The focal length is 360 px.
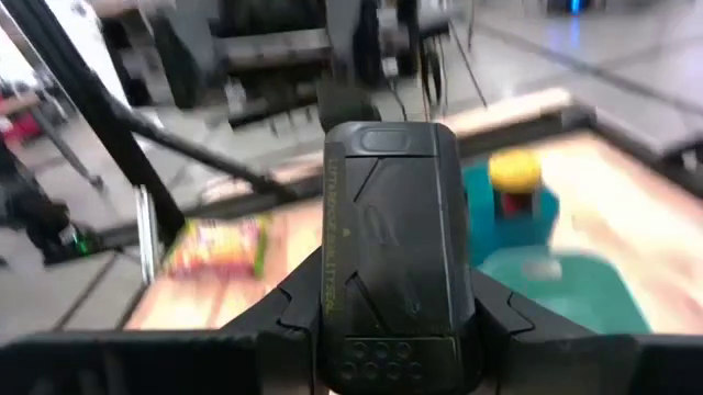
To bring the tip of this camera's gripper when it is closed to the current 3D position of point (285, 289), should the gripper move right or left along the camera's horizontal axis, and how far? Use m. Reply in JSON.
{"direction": "left", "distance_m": 0.025}

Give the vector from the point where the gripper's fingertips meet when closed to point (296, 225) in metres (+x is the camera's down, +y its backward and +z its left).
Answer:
(0.024, -0.470, 0.101)

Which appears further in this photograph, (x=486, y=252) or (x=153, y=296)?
(x=153, y=296)

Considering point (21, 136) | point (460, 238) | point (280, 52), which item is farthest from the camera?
point (21, 136)

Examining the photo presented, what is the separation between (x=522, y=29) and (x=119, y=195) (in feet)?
14.76

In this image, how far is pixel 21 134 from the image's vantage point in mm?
3591

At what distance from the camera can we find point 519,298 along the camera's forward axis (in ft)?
0.23

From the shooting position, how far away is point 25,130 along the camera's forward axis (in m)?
3.56

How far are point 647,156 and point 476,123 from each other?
0.27 meters

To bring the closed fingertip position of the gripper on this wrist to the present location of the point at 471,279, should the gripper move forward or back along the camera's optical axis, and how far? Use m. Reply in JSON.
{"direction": "back", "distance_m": 0.033}

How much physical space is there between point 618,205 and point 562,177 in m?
0.09

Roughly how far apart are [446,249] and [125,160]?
630 millimetres

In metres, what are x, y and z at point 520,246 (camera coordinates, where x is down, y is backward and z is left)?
(0.052, -0.387, -0.183)

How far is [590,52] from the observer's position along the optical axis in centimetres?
309.6

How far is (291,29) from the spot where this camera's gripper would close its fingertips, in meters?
0.17

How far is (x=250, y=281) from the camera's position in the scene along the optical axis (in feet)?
1.62

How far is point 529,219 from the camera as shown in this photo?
14.53 inches

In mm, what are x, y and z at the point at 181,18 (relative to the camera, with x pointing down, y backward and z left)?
(-94, -184, 88)

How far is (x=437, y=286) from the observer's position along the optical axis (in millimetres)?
67

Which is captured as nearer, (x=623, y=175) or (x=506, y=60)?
(x=623, y=175)

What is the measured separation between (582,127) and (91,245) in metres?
0.90

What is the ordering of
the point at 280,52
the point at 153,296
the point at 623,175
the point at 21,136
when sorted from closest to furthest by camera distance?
the point at 280,52 → the point at 623,175 → the point at 153,296 → the point at 21,136

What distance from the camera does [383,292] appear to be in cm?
6.7

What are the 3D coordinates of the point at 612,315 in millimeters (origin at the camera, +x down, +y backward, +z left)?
(93, -283, -209)

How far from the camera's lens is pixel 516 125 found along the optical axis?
2.045ft

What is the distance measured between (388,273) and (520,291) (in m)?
0.31
